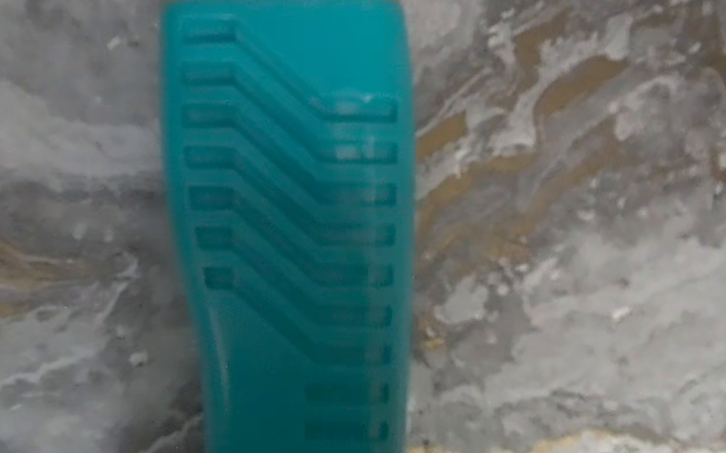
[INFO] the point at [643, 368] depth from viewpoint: 9.8 cm
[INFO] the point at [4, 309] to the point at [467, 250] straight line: 7.0 cm
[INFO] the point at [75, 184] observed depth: 8.3 cm
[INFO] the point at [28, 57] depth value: 8.1 cm
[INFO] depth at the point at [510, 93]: 9.3 cm
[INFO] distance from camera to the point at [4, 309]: 8.2 cm
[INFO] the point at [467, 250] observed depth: 9.3 cm
